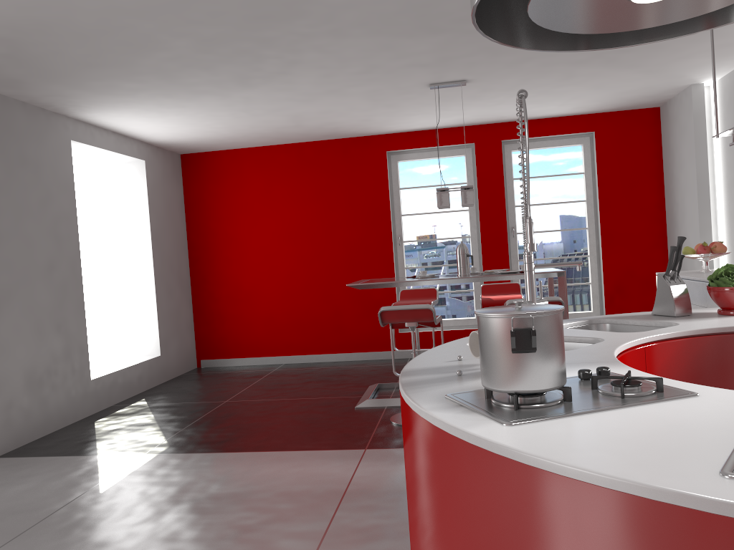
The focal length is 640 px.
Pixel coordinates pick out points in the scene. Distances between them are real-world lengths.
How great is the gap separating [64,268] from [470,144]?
441 centimetres

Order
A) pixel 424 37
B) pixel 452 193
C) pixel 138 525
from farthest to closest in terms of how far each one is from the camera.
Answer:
pixel 452 193 → pixel 424 37 → pixel 138 525

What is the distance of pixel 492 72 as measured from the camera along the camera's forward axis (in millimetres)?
5051

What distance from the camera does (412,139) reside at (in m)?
7.26

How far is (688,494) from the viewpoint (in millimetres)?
833

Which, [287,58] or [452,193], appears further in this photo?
[452,193]

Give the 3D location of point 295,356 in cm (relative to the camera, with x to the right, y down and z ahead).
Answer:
(-85, 97, 755)

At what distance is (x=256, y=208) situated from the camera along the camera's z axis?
24.8 ft

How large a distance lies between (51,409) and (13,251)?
1288 millimetres

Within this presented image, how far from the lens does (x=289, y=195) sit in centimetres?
750

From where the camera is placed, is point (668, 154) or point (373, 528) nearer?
point (373, 528)

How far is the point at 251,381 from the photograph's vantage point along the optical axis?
661 centimetres

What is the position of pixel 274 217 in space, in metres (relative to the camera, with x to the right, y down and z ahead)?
(-1.10, -0.68, 7.54)

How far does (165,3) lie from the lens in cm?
331

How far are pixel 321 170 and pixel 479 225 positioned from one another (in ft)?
6.36

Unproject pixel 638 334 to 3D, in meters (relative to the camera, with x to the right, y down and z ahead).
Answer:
(0.94, 0.21, 2.20)

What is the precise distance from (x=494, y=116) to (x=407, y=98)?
144 centimetres

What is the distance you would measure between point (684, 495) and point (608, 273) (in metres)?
6.57

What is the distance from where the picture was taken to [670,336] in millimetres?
2207

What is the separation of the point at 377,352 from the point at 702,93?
13.9 feet

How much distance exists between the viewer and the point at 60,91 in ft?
15.5

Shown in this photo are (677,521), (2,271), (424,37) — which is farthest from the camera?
(2,271)

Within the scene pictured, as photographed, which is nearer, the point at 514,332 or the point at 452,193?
the point at 514,332
